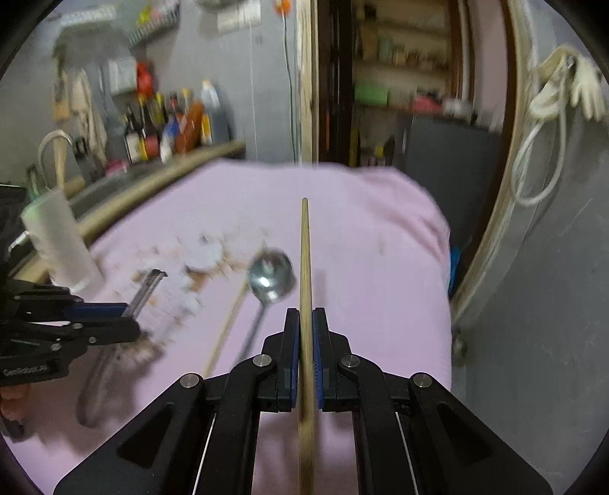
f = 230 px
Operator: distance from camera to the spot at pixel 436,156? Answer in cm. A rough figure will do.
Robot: About 86 cm.
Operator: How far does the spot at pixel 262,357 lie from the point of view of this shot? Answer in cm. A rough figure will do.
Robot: About 8 cm.
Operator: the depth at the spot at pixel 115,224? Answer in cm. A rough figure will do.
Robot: About 38 cm.
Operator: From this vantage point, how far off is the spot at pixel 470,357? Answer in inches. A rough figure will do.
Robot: About 30 in.
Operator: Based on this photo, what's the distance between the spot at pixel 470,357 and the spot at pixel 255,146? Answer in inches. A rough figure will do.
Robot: About 49 in.
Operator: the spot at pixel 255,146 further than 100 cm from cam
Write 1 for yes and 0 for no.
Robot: 0
